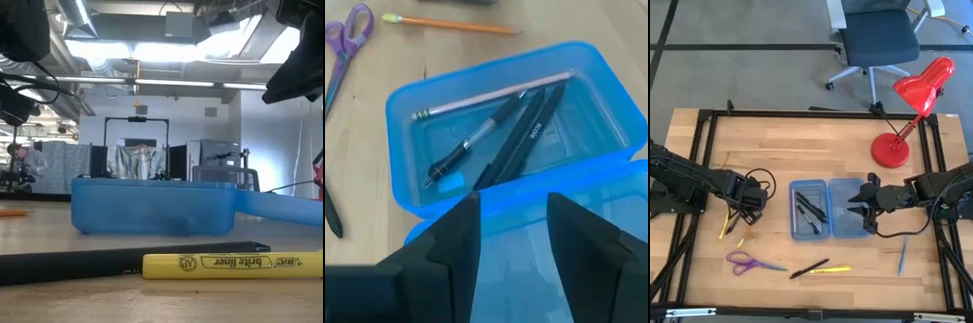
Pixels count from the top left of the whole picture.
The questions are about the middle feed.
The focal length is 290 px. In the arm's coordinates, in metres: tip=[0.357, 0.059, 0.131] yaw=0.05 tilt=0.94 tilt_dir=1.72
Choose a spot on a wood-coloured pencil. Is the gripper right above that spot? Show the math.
Wood-coloured pencil: at (490, 96)
Where the gripper would land: (524, 282)
Error right in the image: about -0.024 m
Error up in the image: about 0.189 m
Image right, in the arm's axes = (cos(yaw), sin(yaw)) = (cos(0.05), sin(0.05)) = (0.999, 0.050)
Image up, in the arm's axes = (-sin(yaw), cos(yaw)) = (-0.050, 0.999)
Move = error right * image right + error up * image up = -0.024 * (0.999, 0.050) + 0.189 * (-0.050, 0.999) = (-0.033, 0.188) m
Target = tip + move = (0.357, 0.059) + (-0.033, 0.188) = (0.324, 0.247) m
Distance to move = sqrt((-0.033)^2 + 0.188^2) = 0.191 m
Lined up (within 0.02 m)? 0.191 >= 0.02, so no
